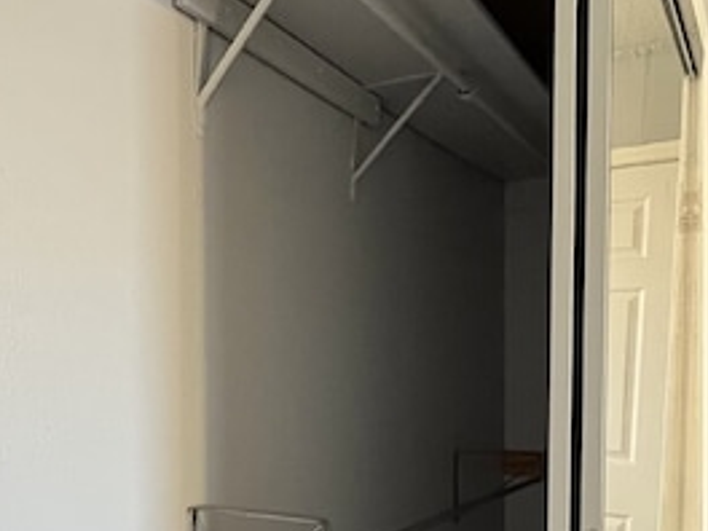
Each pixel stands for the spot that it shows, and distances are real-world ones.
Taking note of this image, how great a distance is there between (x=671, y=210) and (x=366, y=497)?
102 centimetres

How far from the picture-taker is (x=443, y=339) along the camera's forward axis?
98.9 inches

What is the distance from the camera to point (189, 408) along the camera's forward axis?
139 centimetres

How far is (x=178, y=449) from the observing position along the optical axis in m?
1.35

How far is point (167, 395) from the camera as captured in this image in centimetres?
134

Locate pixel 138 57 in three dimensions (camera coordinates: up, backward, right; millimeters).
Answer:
(352, -1356, -385)

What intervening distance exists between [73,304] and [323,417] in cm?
79

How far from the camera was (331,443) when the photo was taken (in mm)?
1825

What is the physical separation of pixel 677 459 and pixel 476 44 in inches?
40.2

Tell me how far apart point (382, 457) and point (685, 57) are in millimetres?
1232

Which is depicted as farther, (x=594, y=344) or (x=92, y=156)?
(x=92, y=156)

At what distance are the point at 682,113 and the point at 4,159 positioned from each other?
4.80 feet

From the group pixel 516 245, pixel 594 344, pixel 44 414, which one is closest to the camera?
pixel 594 344

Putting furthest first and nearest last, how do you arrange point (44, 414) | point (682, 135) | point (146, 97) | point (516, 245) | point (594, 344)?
point (516, 245), point (682, 135), point (146, 97), point (44, 414), point (594, 344)

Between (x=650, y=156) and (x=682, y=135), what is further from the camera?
(x=682, y=135)

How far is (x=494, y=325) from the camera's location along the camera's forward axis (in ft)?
9.70

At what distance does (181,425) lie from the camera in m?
1.36

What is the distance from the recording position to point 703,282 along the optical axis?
1.98 metres

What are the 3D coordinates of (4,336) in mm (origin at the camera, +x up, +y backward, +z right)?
(-110, -1061, -517)

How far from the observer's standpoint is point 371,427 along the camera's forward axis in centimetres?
202

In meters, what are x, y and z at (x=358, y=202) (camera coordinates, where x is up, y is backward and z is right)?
(0.15, -2.03, 0.00)

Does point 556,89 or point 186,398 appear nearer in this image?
point 556,89

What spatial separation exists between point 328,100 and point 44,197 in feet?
2.83
